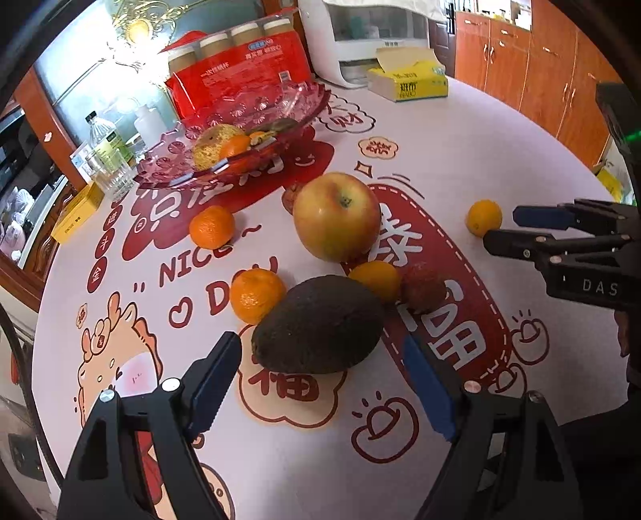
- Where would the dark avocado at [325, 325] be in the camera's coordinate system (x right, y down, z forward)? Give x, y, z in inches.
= (0.1, 1.1, 4.7)
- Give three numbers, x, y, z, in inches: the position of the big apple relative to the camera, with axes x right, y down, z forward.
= (0.5, -1.5, 6.2)
